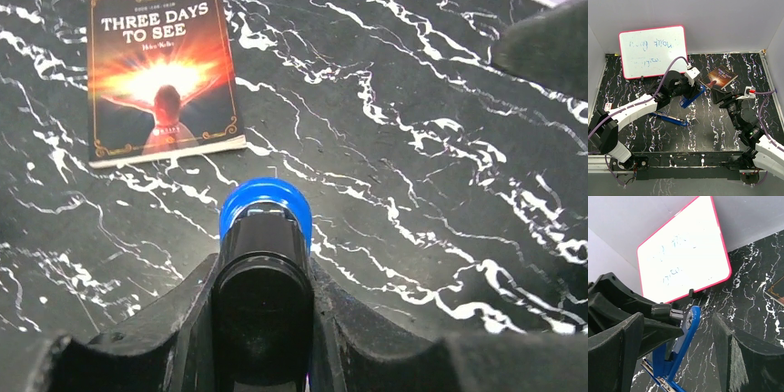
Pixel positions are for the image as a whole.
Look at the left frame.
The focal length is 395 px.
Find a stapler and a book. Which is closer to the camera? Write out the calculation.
Stapler: at (265, 198), depth ≈ 14.8 cm
Book: at (161, 76), depth ≈ 38.5 cm
Compare the depths: 14.8 < 38.5
Closer to the camera: stapler
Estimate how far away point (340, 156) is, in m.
0.379
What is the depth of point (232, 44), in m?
0.416
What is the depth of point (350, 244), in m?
0.351
